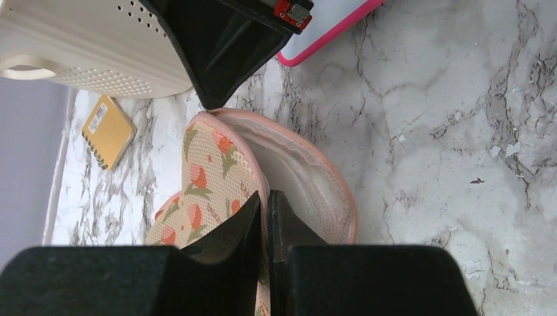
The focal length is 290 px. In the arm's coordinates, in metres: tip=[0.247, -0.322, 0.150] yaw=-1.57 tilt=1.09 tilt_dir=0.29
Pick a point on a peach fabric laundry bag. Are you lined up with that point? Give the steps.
Peach fabric laundry bag: at (246, 157)
Spot straight below the gripper: (341, 199)
Error right in the image ≈ -0.007 m
Error up in the image ≈ 0.020 m
Image right, in the arm's axes = (cos(yaw), sin(yaw)) = (cos(-1.57), sin(-1.57)) = (0.001, -1.000)
Image up, in the arm's axes = (-sin(yaw), cos(yaw)) = (1.000, 0.001)
Move = error right × image right + error up × image up = -0.007 × (0.001, -1.000) + 0.020 × (1.000, 0.001) = (0.020, 0.007) m
Target = tip + move = (0.247, -0.322) + (0.020, 0.007) = (0.267, -0.315) m
Distance to move = √(0.020² + 0.007²) = 0.021 m
Lined up (within 0.02 m)? 0.021 ≥ 0.02, so no
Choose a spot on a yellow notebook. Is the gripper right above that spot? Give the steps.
Yellow notebook: at (109, 128)
Spot straight below the gripper: (341, 199)
Error right in the image ≈ -0.354 m
Error up in the image ≈ 0.109 m
Image right, in the arm's axes = (cos(yaw), sin(yaw)) = (cos(-1.57), sin(-1.57)) = (0.001, -1.000)
Image up, in the arm's axes = (-sin(yaw), cos(yaw)) = (1.000, 0.001)
Move = error right × image right + error up × image up = -0.354 × (0.001, -1.000) + 0.109 × (1.000, 0.001) = (0.109, 0.354) m
Target = tip + move = (0.247, -0.322) + (0.109, 0.354) = (0.356, 0.032) m
Distance to move = √(0.109² + 0.354²) = 0.370 m
Lined up (within 0.02 m)? 0.370 ≥ 0.02, so no
